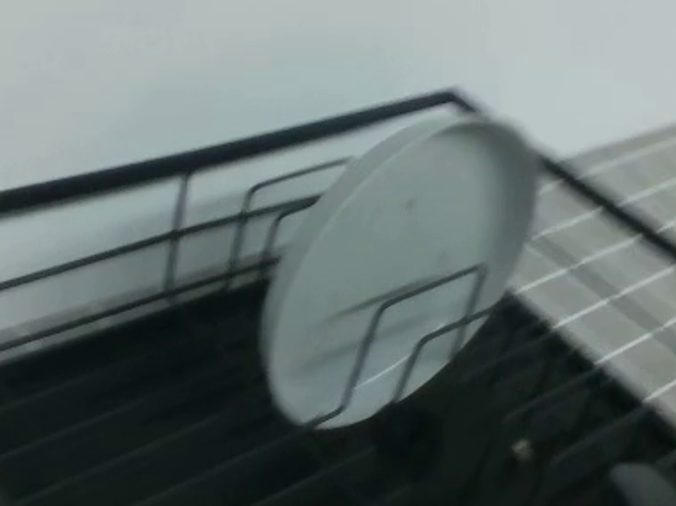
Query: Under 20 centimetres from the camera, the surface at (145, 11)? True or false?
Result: False
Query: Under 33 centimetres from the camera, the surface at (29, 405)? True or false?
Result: False
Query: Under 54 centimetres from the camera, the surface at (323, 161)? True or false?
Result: False
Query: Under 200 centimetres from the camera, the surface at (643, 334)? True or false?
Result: True
